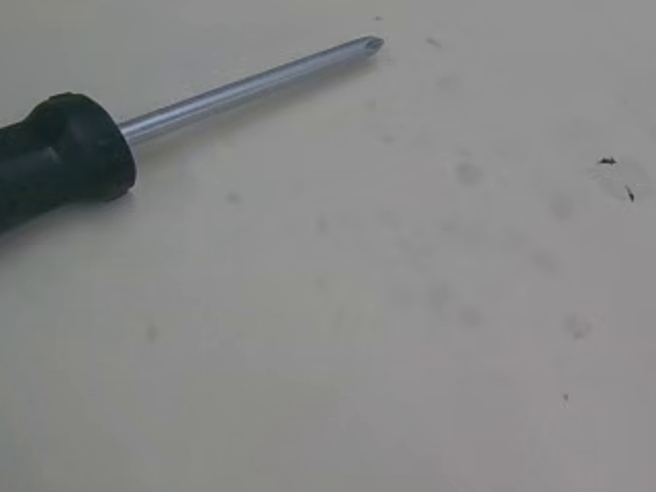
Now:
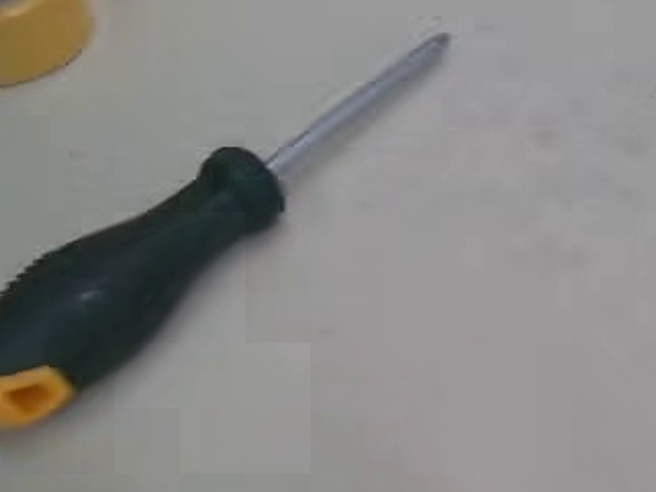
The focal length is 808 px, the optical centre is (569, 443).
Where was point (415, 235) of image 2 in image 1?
[291, 247]
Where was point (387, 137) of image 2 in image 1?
[283, 130]
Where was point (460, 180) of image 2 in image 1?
[359, 197]
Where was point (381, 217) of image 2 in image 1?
[253, 217]
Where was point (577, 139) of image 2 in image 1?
[502, 184]
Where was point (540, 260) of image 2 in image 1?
[433, 306]
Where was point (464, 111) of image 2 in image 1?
[381, 123]
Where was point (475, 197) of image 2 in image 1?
[372, 219]
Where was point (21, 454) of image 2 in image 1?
out of view
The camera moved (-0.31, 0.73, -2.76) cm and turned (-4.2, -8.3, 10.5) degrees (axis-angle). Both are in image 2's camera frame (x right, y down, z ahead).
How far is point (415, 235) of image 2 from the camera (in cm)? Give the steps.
Same point in image 1: (291, 247)
Lens distortion: small
Corrected for the turn = (291, 247) rotated by (4.2, 8.3, -10.5) degrees = (377, 235)
Parallax in x = 377 − 415 = -38 px
Pixels from centre = 377 − 569 = -192 px
Depth = (focal length × move right − pixels from centre × move ahead) ÷ parallax = (808 × (-0.31) − (-192) × (-2.76)) ÷ (-38) = (-250.48 − 529.92) ÷ (-38) = -780.4 ÷ (-38) = 20.5 cm
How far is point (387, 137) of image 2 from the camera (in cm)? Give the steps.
Same point in image 1: (283, 130)
Lens distortion: small
Corrected for the turn = (283, 130) rotated by (4.2, 8.3, -10.5) degrees = (347, 123)
Parallax in x = 347 − 387 = -40 px
Pixels from centre = 347 − 569 = -222 px
Depth = (focal length × move right − pixels from centre × move ahead) ÷ parallax = (808 × (-0.31) − (-222) × (-2.76)) ÷ (-40) = (-250.48 − 612.72) ÷ (-40) = -863.2 ÷ (-40) = 21.6 cm
